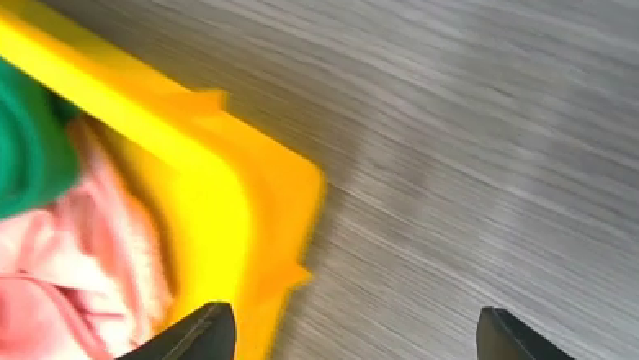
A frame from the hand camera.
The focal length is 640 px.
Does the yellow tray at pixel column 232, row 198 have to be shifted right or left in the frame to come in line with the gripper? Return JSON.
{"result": "right"}
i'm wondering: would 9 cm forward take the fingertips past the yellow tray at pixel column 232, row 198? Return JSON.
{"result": true}
